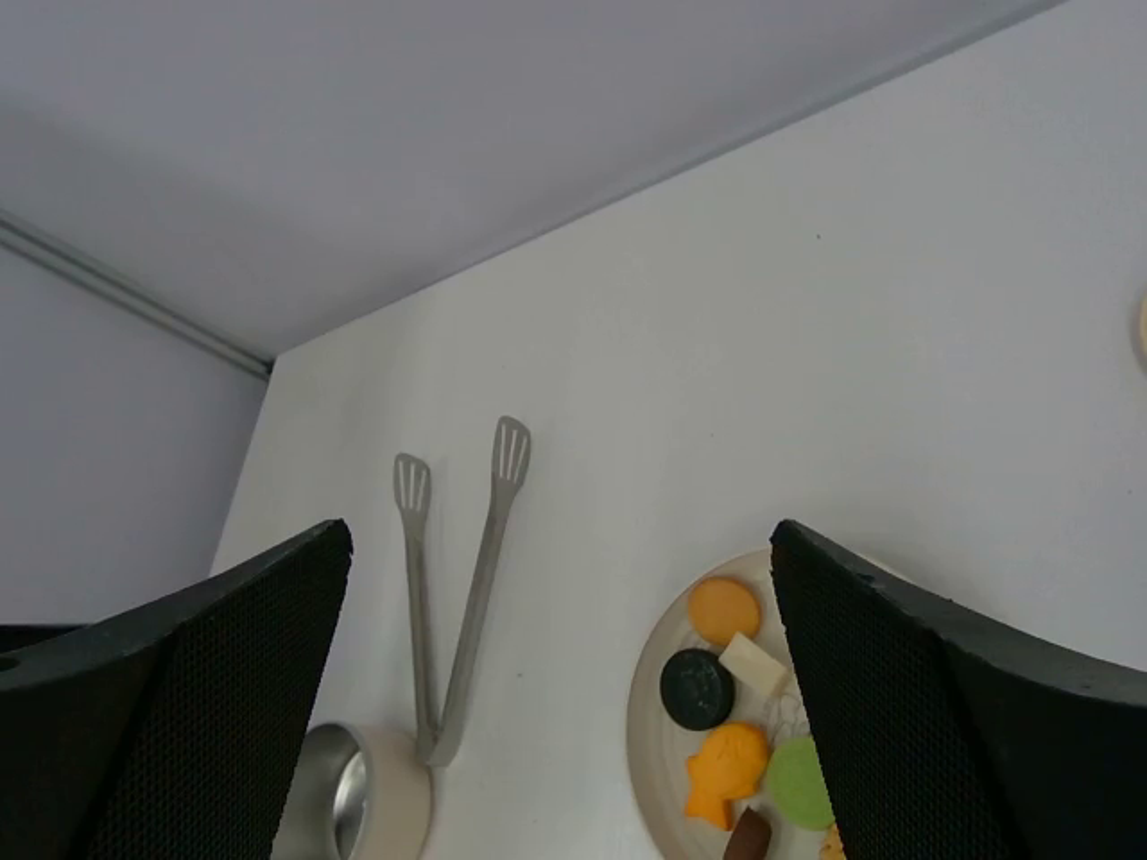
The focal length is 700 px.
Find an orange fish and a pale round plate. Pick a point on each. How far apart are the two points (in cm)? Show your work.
Orange fish: at (730, 762), depth: about 37.5 cm
Pale round plate: at (658, 748), depth: about 41.4 cm
Offset across the image: about 3.5 cm
Depth offset = 41.4 - 37.5 = 3.9 cm
Total distance = sqrt(offset across the image^2 + depth offset^2) = sqrt(3.5^2 + 3.9^2) = 5.2 cm
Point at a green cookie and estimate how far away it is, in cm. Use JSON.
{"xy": [794, 780], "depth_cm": 36.0}
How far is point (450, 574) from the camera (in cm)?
59.6
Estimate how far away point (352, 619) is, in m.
0.649
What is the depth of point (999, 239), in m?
0.430
